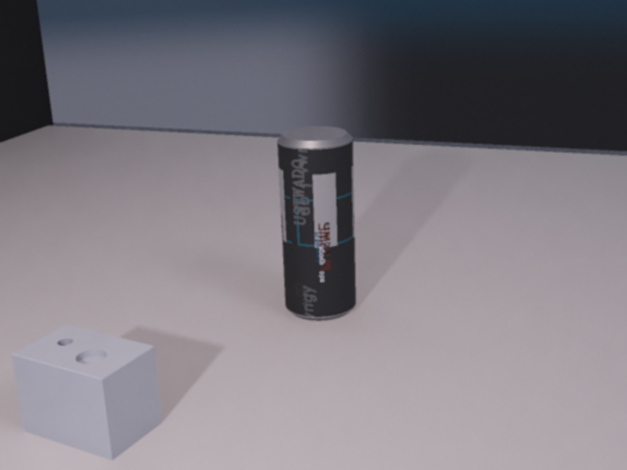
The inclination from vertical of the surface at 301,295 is 0 deg.
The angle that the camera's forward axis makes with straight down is 71 deg.
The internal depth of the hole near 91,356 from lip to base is 4 millimetres.
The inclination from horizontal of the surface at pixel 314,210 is 90 deg.
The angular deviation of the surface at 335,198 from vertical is 0 deg.
